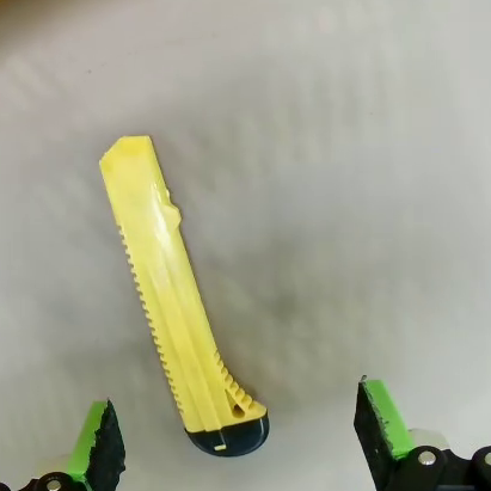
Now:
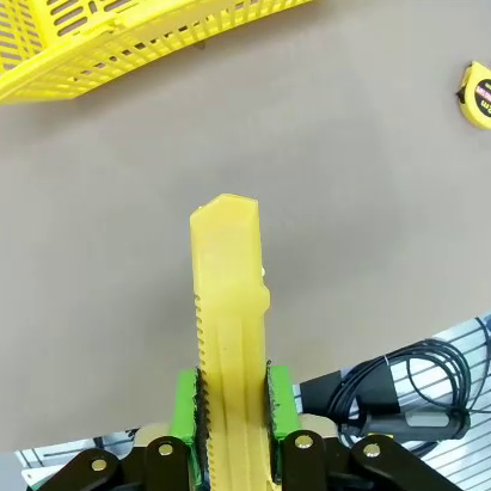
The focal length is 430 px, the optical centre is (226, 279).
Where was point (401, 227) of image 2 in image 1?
[481, 366]
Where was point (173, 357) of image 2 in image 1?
out of view
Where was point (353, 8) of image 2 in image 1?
out of view
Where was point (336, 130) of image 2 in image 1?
[385, 166]
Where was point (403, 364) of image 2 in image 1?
hidden
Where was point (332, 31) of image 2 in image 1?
out of view
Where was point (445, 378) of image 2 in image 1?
hidden
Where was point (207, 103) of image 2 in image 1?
[86, 90]
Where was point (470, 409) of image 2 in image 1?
out of view
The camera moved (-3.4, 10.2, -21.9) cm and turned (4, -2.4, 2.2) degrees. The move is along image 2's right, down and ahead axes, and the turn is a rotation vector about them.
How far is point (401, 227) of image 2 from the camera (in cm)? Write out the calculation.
Same point in image 1: (481, 366)
Lens distortion: too large to triangulate
Estimated depth ≈ 39.9 cm
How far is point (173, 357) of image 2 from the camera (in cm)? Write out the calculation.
Same point in image 1: out of view, so can't triangulate
Estimated depth ≈ 44.7 cm
